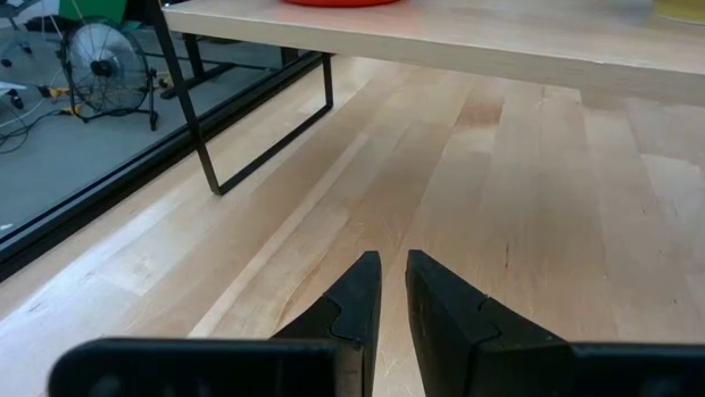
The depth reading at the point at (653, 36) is 0.176 meters.
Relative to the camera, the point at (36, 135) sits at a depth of 1.989 meters.
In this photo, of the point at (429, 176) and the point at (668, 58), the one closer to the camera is the point at (668, 58).
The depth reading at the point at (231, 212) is 0.307 meters.
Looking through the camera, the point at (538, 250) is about 0.263 meters away.
